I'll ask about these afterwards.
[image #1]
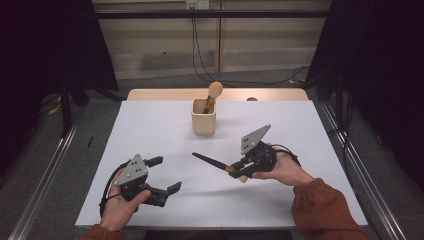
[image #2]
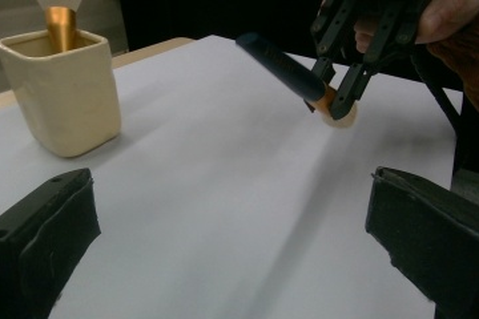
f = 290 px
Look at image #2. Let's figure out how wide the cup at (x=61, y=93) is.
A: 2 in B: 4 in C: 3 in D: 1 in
B
